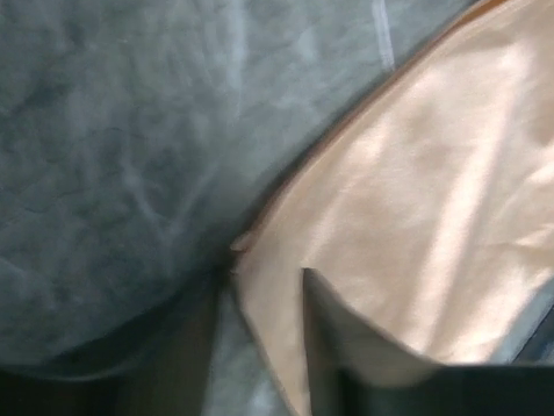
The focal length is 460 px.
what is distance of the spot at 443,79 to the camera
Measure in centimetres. 20.5 centimeters.
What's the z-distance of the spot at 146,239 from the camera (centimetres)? 13.1 centimeters.
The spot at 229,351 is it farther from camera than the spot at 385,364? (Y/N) Y.
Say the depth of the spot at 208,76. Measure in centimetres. 12.9 centimeters.
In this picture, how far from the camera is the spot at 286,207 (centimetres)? 16.3 centimeters.
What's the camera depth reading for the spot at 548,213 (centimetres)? 32.0 centimeters.
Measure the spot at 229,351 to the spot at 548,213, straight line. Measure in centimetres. 26.4 centimeters.
